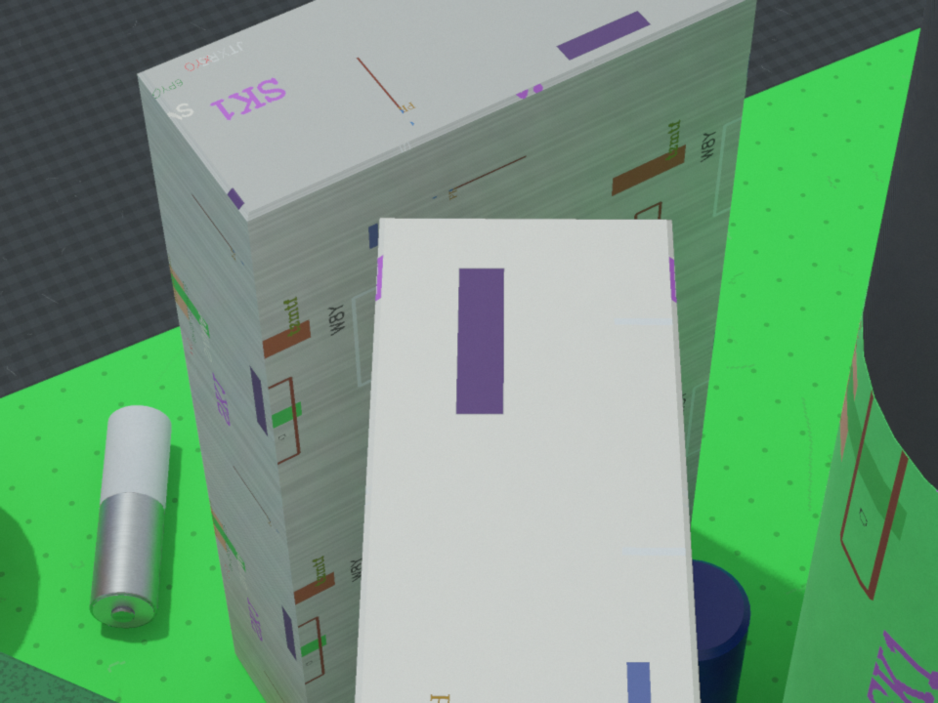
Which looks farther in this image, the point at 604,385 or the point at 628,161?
the point at 628,161

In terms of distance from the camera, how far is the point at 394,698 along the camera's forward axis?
10.36 inches

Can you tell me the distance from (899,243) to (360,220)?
0.083 meters

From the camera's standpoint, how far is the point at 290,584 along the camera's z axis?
401 millimetres

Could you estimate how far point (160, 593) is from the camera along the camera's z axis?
0.487 m

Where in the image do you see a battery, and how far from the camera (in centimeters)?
(131, 517), 48.2 centimeters

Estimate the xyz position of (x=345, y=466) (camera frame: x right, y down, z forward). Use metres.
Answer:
(-0.021, 0.020, 0.382)

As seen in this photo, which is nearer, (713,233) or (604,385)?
(604,385)

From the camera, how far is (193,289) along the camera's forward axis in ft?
1.215

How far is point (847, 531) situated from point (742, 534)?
14.7 cm

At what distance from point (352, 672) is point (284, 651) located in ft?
0.046

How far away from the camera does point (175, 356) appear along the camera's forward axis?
528 mm

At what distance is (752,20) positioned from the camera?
1.174ft

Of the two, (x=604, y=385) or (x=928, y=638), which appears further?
(x=928, y=638)

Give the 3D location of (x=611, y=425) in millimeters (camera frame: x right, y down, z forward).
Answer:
(18, 9, 288)

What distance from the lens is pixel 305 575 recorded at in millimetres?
400

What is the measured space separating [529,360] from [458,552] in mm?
31

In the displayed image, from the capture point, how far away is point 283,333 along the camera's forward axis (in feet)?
1.140
